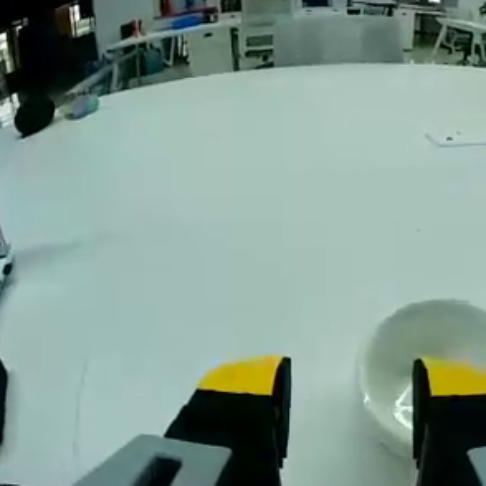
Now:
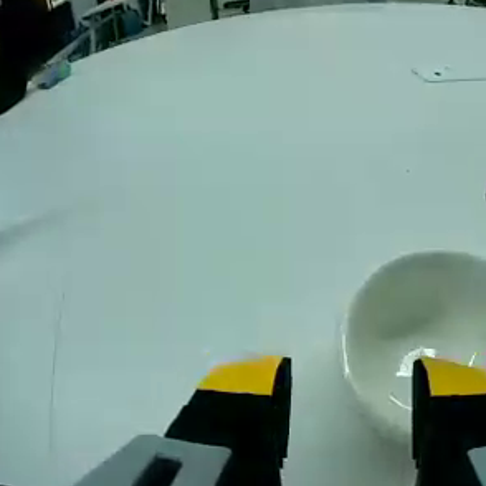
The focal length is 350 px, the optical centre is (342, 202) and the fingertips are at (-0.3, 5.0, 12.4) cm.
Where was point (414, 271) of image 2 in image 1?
[424, 314]
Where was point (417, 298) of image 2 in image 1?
[425, 336]
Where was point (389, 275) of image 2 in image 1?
[403, 316]
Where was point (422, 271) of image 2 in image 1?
[431, 314]
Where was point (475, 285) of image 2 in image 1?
[474, 327]
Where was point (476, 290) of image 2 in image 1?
[475, 331]
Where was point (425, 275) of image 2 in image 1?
[433, 317]
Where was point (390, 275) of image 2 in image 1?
[405, 316]
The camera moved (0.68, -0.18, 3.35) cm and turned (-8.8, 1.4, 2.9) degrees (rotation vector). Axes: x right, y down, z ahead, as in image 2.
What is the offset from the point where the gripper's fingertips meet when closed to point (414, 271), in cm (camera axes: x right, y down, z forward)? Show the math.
Same point in image 1: (424, 314)
Lens distortion: too large to triangulate
Depth by eye: about 17.1 cm
Right of the camera: about 3.6 cm
Down from the camera: about 3.5 cm
Offset = (right, down, depth) - fingertips = (3.6, 3.5, 17.1) - (-0.3, 5.0, 12.4) = (3.9, -1.5, 4.7) cm
If I closed now, would that point be between the fingertips? no
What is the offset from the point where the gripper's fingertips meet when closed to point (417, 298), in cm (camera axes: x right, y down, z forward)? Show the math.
Same point in image 1: (425, 336)
Lens distortion: too large to triangulate
Depth by eye: about 17.4 cm
Right of the camera: about 3.9 cm
Down from the camera: about 5.0 cm
Offset = (right, down, depth) - fingertips = (3.9, 5.0, 17.4) - (-0.3, 5.0, 12.4) = (4.2, 0.0, 5.0) cm
If I closed now, would that point be between the fingertips? no
